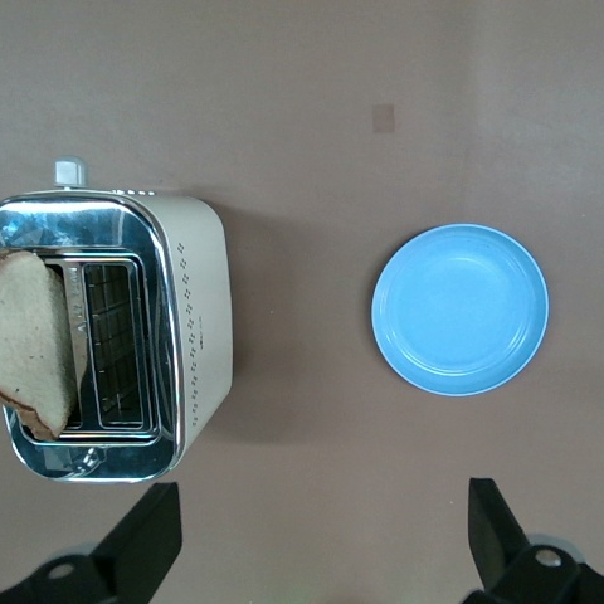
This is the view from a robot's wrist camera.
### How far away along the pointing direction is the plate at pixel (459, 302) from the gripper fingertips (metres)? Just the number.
0.403

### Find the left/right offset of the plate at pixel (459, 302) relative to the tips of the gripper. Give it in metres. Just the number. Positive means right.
+0.126

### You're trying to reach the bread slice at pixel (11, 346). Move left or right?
left

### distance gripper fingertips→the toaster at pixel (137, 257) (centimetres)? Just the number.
28.7

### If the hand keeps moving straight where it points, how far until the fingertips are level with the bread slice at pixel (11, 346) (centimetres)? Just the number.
18.8

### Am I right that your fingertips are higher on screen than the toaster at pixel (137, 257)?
no

